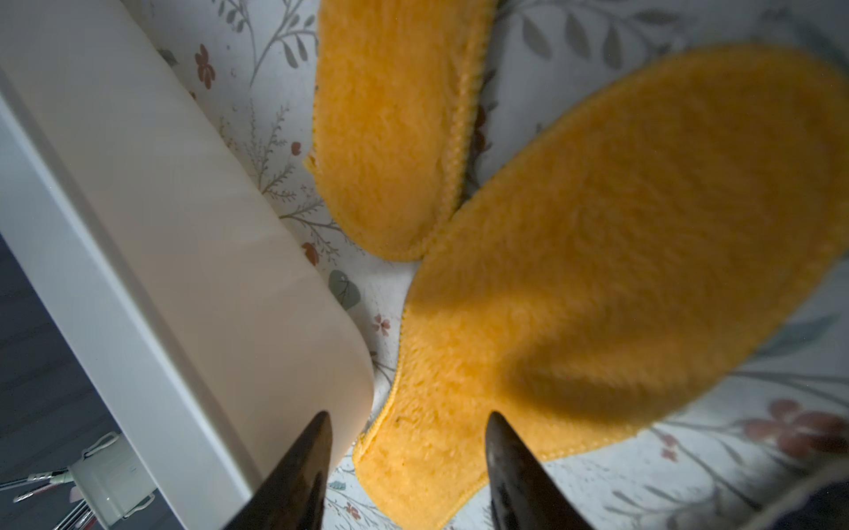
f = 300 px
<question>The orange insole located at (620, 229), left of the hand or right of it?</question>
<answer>My answer: right.</answer>
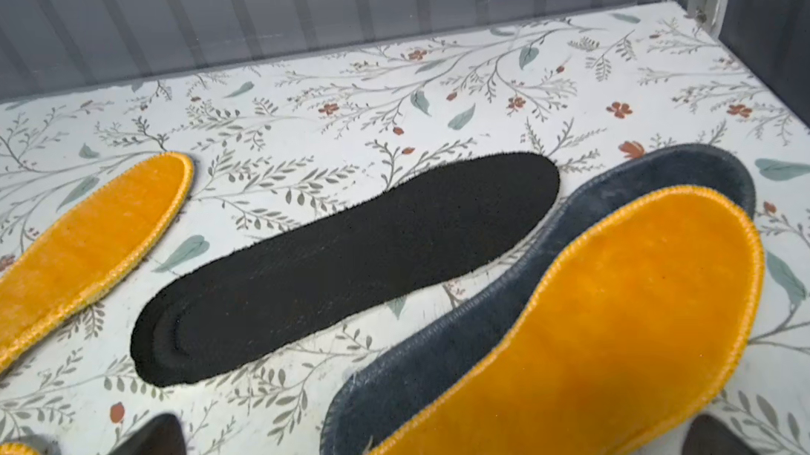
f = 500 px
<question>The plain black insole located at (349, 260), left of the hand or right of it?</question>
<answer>My answer: left.</answer>
